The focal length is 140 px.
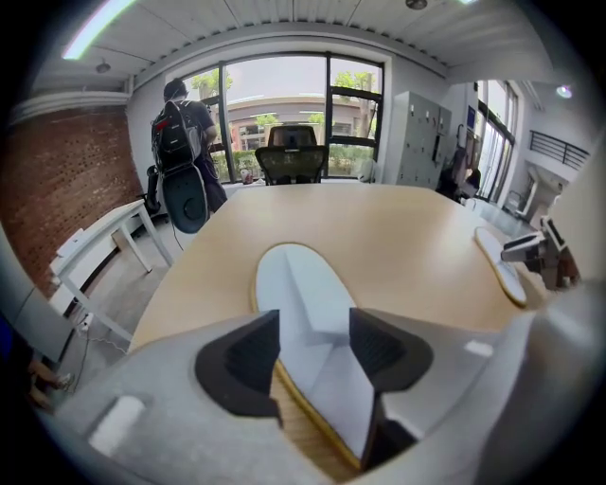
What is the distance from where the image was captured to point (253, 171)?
7.449 feet

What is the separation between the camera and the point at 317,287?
0.123 metres

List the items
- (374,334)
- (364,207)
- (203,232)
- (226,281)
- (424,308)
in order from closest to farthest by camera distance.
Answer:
1. (374,334)
2. (424,308)
3. (226,281)
4. (203,232)
5. (364,207)

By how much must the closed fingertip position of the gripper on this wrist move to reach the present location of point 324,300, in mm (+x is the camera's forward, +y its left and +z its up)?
(8, -6, -1)

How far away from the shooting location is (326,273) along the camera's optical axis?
0.555ft

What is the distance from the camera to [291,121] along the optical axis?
6.232ft

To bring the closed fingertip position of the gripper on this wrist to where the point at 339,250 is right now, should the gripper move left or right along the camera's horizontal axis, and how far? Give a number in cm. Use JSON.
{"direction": "right", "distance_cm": 4.2}

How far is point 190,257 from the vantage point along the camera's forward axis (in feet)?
0.684

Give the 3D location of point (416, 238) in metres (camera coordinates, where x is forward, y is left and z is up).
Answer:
(0.253, -0.223, 0.001)

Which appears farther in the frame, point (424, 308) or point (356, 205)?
point (356, 205)

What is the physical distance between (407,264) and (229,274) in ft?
0.877

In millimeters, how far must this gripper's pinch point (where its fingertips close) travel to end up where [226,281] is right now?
133

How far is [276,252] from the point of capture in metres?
0.198

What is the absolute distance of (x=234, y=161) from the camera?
2115mm

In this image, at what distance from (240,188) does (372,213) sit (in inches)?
88.14

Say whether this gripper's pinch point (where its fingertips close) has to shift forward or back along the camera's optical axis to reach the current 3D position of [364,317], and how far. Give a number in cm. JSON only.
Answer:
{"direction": "back", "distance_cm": 3.5}

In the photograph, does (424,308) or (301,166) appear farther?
(301,166)

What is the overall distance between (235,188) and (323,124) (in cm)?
175.9

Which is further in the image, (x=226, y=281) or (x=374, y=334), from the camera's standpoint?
(x=226, y=281)

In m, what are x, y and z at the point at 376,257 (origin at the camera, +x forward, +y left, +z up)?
(0.212, -0.108, -0.030)

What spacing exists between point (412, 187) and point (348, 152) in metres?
2.019

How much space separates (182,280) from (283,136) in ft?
3.200

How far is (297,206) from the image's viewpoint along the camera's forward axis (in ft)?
1.229

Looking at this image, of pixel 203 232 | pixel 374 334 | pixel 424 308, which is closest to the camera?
pixel 374 334

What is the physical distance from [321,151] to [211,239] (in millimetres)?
932

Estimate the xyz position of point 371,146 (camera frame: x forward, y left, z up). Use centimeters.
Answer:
(212.2, -111.3, 162.4)

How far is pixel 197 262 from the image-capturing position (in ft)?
0.652
